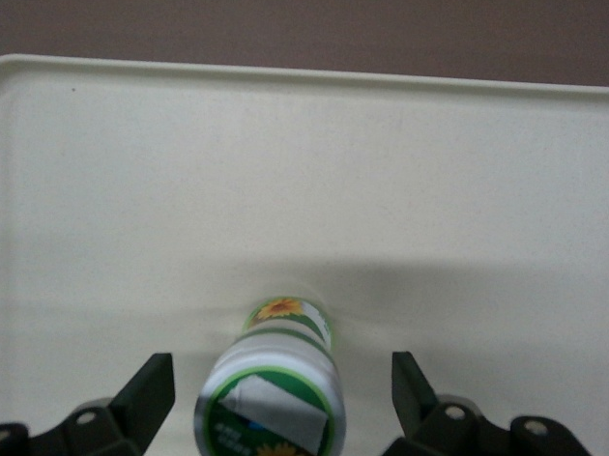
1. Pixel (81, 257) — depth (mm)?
213 millimeters
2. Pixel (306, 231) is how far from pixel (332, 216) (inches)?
0.6 inches
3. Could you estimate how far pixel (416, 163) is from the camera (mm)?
204 millimeters
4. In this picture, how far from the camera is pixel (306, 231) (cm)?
20.9 centimeters
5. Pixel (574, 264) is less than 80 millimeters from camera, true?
no
